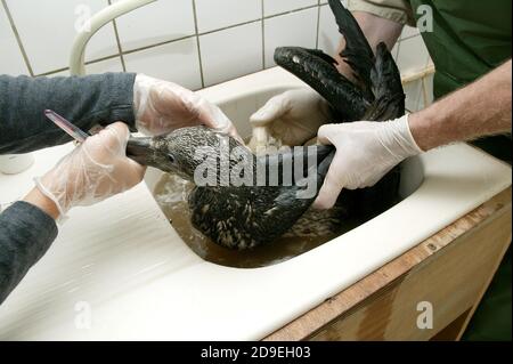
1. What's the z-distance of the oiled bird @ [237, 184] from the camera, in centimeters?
75.3 centimeters
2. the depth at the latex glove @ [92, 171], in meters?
0.704 meters
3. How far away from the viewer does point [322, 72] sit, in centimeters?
86.2 centimeters
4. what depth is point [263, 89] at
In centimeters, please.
106.6 centimeters
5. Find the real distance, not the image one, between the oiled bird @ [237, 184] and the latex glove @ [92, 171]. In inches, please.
7.8 inches
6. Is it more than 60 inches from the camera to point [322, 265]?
nope
